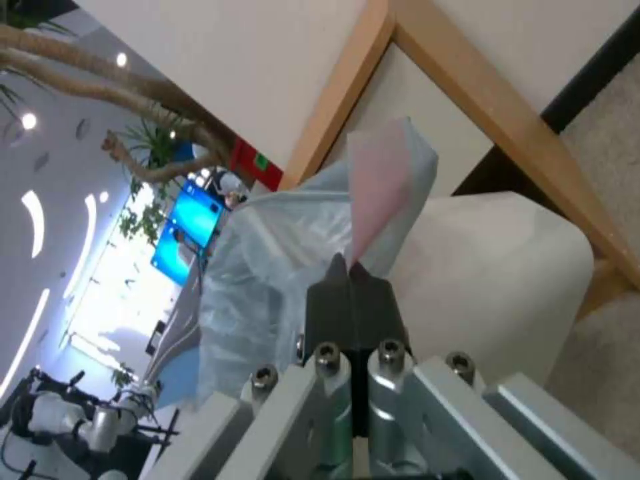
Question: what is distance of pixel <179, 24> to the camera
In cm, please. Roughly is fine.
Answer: about 71 cm

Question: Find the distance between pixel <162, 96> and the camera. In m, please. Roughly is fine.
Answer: about 1.22 m

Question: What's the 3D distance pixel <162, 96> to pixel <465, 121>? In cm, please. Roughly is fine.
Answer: about 117 cm

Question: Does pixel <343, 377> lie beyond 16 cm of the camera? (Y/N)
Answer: N

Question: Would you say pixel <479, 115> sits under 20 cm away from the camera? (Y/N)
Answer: N

